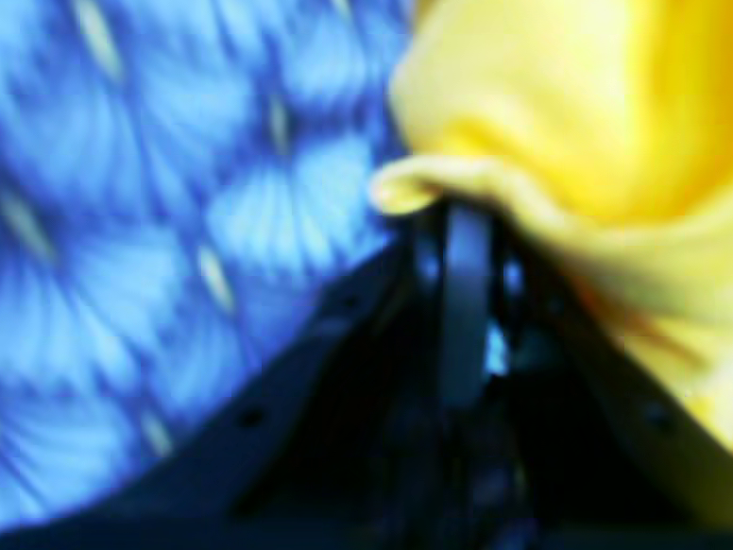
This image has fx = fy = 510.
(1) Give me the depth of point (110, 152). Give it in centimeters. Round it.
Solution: Depth: 8 centimeters.
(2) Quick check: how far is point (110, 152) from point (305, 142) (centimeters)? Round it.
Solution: ~3 centimeters
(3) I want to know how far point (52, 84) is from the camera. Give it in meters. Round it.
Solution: Around 0.07 meters.
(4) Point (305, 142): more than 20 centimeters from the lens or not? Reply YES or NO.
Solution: NO
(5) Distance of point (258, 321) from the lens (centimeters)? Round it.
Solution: Approximately 10 centimeters.
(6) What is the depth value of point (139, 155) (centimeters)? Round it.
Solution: It's about 8 centimeters away.
